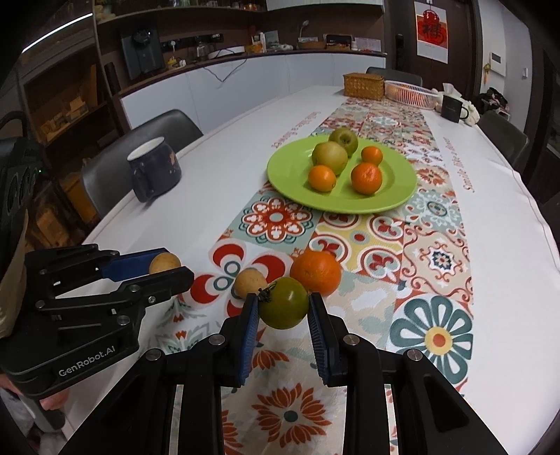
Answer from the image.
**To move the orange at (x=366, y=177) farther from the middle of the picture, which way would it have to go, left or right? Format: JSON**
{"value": "right"}

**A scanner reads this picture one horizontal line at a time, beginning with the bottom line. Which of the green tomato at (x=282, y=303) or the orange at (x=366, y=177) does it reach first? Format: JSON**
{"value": "the green tomato"}

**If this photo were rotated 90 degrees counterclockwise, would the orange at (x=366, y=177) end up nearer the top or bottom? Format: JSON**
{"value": "top"}

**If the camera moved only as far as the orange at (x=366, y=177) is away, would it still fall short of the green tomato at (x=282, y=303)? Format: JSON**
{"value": "no"}

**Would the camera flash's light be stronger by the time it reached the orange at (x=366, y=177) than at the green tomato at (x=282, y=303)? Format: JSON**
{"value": "no"}

